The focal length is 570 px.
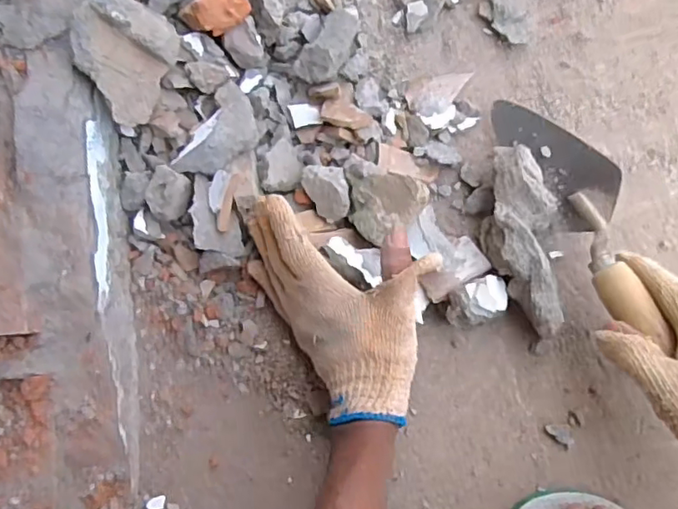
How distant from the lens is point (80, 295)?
427mm

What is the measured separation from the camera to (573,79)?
51.8cm

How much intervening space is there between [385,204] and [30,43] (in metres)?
0.290

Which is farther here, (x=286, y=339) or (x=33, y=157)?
(x=286, y=339)

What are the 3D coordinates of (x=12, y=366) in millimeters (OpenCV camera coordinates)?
(-236, 81, 412)

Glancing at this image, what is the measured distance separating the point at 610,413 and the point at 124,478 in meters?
0.411

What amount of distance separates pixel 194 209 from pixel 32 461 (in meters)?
0.225

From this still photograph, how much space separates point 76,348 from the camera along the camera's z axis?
43.3 cm

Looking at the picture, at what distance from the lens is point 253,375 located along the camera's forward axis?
1.640ft

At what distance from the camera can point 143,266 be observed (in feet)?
1.608

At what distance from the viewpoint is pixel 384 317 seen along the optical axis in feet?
1.337

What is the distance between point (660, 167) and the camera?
50.6 centimetres

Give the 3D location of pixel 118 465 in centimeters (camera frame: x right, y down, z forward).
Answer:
(-18.1, 17.3, 46.8)

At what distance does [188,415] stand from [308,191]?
224 millimetres

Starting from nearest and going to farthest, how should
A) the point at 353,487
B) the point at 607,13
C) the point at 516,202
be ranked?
the point at 353,487
the point at 516,202
the point at 607,13

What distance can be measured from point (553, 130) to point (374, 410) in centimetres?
26.8

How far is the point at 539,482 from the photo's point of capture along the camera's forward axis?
19.06 inches

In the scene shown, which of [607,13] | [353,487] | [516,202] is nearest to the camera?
[353,487]

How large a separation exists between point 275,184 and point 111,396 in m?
0.218

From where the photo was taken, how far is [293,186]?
501 millimetres

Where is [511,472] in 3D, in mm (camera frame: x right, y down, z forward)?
(147, 186, 487)

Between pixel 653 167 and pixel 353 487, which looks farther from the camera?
pixel 653 167
